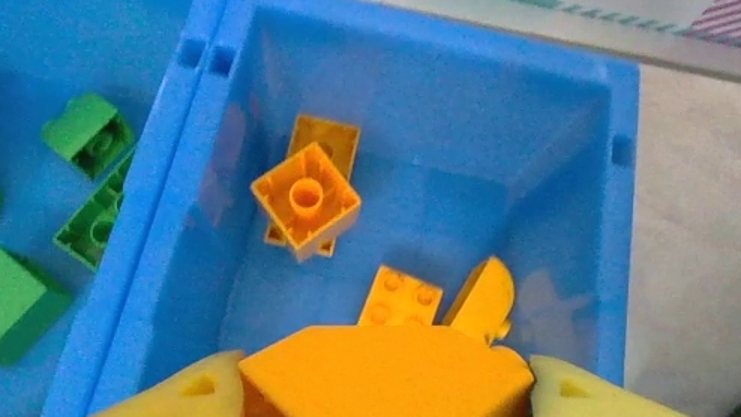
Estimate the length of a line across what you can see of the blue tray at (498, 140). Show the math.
Actual size ≈ 15.1 cm
Edge pixels: (162, 193), (630, 219)
Apparent size = sqrt((630 - 162)^2 + (219 - 193)^2) = 469 px
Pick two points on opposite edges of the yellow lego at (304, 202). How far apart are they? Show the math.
Actual size ≈ 3.3 cm
Edge pixels: (274, 223), (343, 177)
Apparent size = sqrt((343 - 274)^2 + (223 - 177)^2) = 83 px
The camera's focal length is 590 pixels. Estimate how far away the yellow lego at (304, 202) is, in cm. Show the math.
Depth = focal length * actual size / apparent size = 590 * 3.3 / 83 = 23.5 cm
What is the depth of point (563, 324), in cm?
20.8
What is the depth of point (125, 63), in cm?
26.9
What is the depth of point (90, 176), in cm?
28.6
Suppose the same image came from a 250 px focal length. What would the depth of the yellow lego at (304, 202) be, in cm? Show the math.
Depth = focal length * actual size / apparent size = 250 * 3.3 / 83 = 9.9 cm
